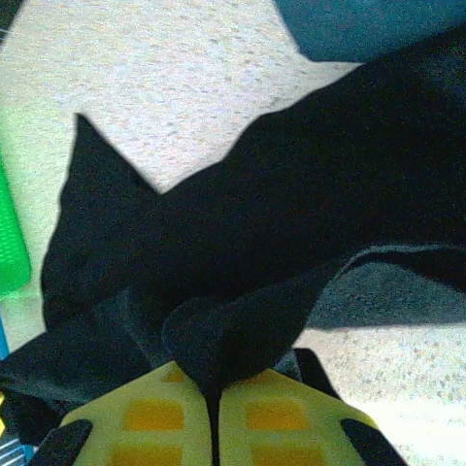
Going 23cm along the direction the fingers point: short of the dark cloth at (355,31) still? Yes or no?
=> No.
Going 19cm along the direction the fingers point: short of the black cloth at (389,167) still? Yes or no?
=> No.
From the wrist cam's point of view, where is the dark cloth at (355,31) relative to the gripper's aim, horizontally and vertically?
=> Right 5.9cm, then up 8.0cm.
